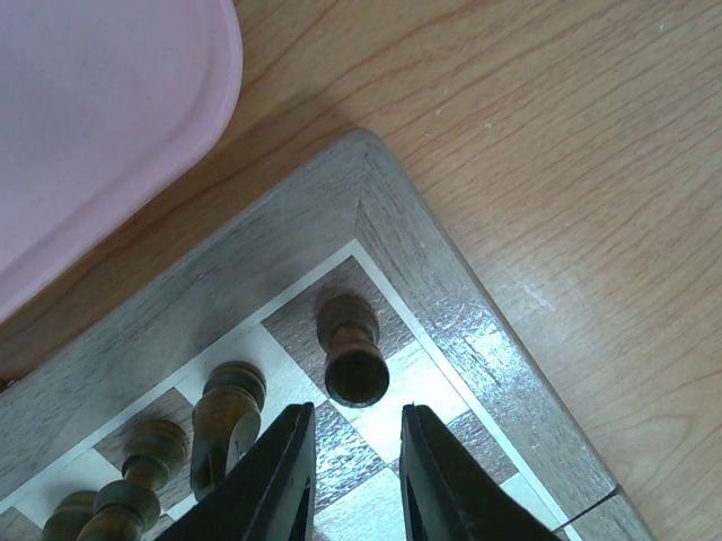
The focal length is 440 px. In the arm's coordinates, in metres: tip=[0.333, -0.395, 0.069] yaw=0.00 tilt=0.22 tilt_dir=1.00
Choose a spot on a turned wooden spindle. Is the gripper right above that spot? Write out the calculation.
Turned wooden spindle: at (346, 324)
Where the gripper would land: (341, 336)
Gap right in the image ≈ -0.001 m
Gap up in the image ≈ 0.017 m
Image right, in the arm's axes = (cos(yaw), sin(yaw)) = (cos(0.00), sin(0.00)) = (1.000, 0.000)
Image up, in the arm's axes = (-sin(yaw), cos(yaw)) = (0.000, 1.000)
Move = gap right · image right + gap up · image up = -0.001 · (1.000, 0.000) + 0.017 · (0.000, 1.000) = (-0.001, 0.017) m
Goal = tip + move = (0.333, -0.395) + (-0.001, 0.017) = (0.332, -0.378) m
Length of the move = √((-0.001)² + 0.017²) = 0.017 m
Lined up (within 0.02 m)? 0.017 < 0.02, so yes
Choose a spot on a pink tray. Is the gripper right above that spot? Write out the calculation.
Pink tray: at (119, 90)
Where the gripper would land: (341, 336)
Gap right in the image ≈ -0.060 m
Gap up in the image ≈ 0.076 m
Image right, in the arm's axes = (cos(yaw), sin(yaw)) = (cos(0.00), sin(0.00)) = (1.000, 0.000)
Image up, in the arm's axes = (-sin(yaw), cos(yaw)) = (0.000, 1.000)
Move = gap right · image right + gap up · image up = -0.060 · (1.000, 0.000) + 0.076 · (0.000, 1.000) = (-0.060, 0.076) m
Goal = tip + move = (0.333, -0.395) + (-0.060, 0.076) = (0.273, -0.319) m
Length of the move = √((-0.060)² + 0.076²) = 0.097 m
Lined up (within 0.02 m)? 0.097 ≥ 0.02, so no
